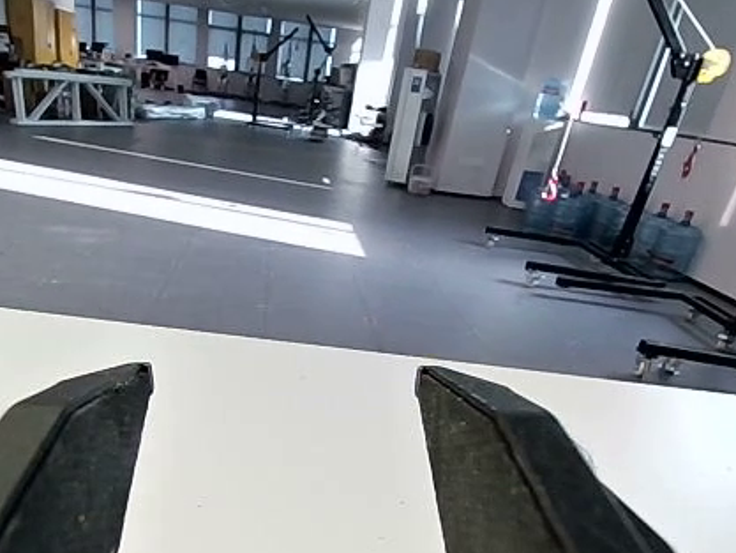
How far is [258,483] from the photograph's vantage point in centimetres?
29.9

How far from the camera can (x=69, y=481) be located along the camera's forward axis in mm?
63

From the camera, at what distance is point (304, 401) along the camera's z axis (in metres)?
0.389

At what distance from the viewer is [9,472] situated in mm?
55

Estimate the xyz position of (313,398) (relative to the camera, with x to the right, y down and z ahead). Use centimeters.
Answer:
(-4.1, 9.2, 39.7)

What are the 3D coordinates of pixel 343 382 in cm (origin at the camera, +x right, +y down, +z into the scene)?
(-2.0, 8.6, 42.8)

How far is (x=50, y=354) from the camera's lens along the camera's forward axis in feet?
1.255

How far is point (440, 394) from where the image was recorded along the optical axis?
0.092 m

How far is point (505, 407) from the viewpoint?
7.5 cm

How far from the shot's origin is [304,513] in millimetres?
286

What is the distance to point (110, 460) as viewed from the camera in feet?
0.248

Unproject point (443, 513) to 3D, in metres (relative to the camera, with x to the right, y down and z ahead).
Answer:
(0.013, 0.040, 0.089)
